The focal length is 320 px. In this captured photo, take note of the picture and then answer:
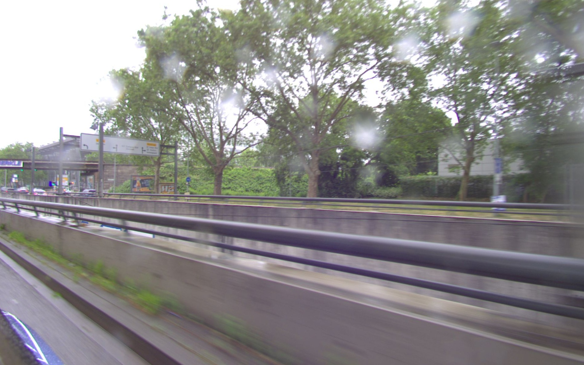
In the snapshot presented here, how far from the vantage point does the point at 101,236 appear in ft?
82.1

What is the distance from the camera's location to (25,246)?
7103 millimetres

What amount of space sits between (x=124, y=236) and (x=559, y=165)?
32.0 m

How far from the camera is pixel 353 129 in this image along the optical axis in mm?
44894

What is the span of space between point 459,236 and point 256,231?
7.96 metres

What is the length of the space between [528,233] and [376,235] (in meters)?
3.90

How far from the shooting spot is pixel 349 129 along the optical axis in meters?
46.1

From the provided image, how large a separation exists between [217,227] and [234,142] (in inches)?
1199

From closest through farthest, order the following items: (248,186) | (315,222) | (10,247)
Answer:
(10,247)
(315,222)
(248,186)

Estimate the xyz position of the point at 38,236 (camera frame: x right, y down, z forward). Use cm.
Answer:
(-579, 121, 721)

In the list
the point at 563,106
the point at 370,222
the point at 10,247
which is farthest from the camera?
the point at 563,106

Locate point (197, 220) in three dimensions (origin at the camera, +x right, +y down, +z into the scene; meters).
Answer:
(-4.96, 1.94, 16.75)

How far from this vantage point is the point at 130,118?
41243mm

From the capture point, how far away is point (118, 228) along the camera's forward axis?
2327cm

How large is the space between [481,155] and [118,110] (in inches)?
1623

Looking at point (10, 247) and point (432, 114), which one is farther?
point (432, 114)

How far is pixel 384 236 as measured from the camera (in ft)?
33.1

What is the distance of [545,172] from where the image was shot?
24.7m

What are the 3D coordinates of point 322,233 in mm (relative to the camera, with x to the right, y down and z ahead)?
(1102, 1767, 11578)

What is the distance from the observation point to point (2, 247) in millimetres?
7333

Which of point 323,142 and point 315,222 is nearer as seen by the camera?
point 315,222

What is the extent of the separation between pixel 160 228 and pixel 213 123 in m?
23.8

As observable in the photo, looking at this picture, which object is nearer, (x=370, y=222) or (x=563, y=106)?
(x=370, y=222)
